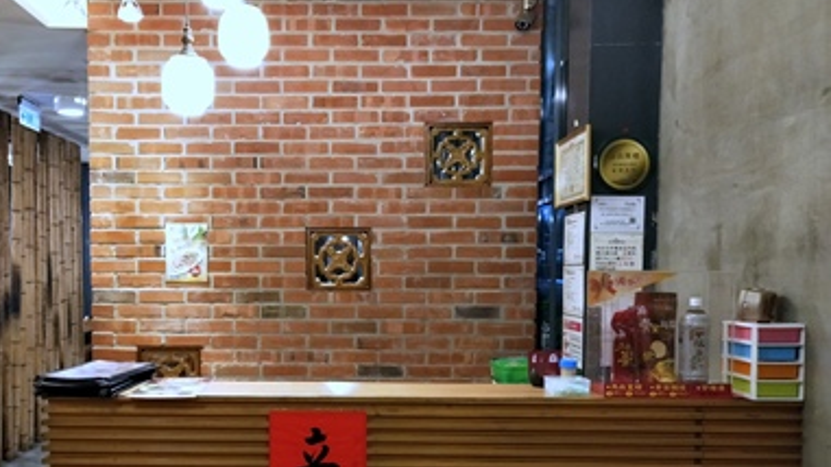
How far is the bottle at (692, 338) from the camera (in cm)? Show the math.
Opposite edges: (693, 296), (693, 382)
Actual size ≈ 26.2 cm
Size in the image = 382 - 296 = 86 px
Focal length ≈ 730 px
Distance = focal length × actual size / size in the image = 730 × 26.2 / 86 = 222.4 cm
